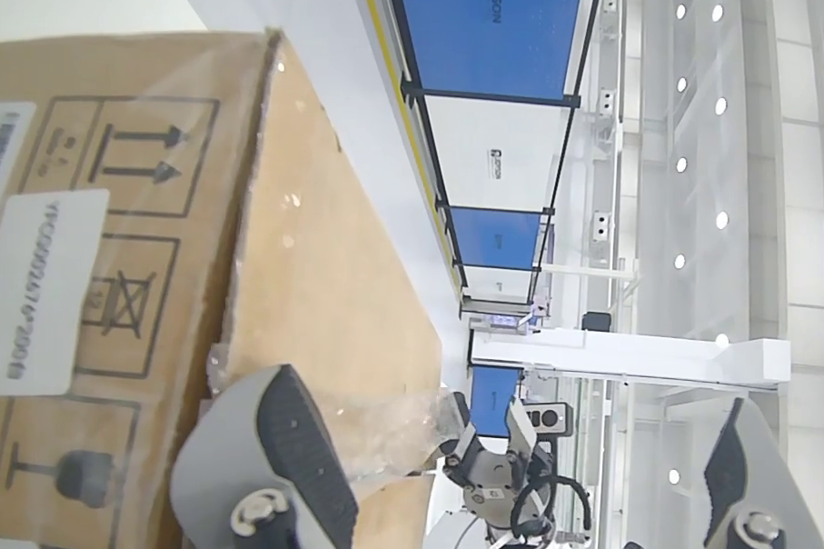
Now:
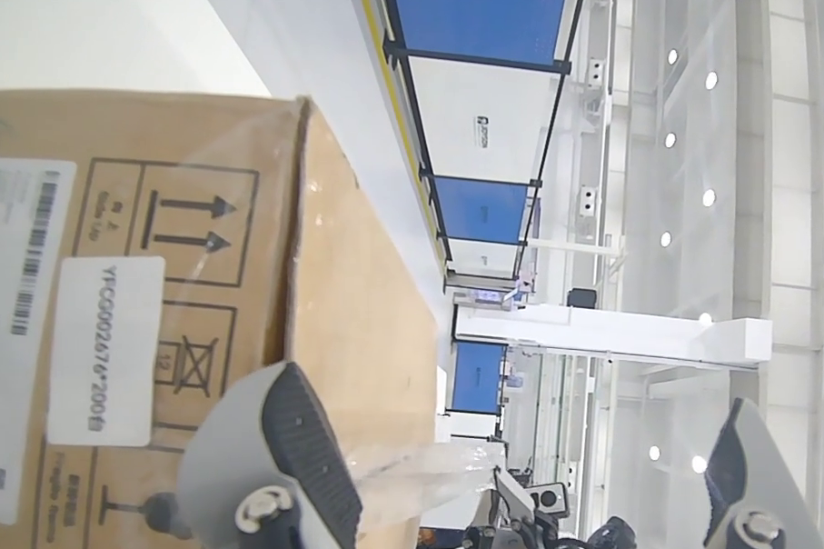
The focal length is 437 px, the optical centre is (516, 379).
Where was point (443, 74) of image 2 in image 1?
[458, 111]
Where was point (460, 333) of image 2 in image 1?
[475, 357]
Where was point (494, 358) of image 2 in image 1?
[510, 382]
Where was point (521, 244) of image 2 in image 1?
[536, 269]
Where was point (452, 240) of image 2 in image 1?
[468, 267]
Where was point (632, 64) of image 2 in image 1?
[642, 92]
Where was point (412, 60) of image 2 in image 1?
[428, 99]
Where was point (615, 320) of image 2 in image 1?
[630, 342]
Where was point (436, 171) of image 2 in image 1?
[452, 202]
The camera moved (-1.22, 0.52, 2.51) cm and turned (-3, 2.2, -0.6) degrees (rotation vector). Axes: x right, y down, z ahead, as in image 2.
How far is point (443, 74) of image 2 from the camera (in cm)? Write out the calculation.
Match in image 1: (458, 111)
Lens distortion: too large to triangulate
Estimated depth ≈ 276.2 cm
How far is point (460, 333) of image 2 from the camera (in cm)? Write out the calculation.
Match in image 1: (475, 357)
Lens distortion: small
Without the rotation = (475, 357) rotated by (3, -2.2, 0.6) degrees = (458, 333)
Disparity in x = 458 - 460 = -2 px, too small to triangulate
Estimated depth ≈ 591.9 cm
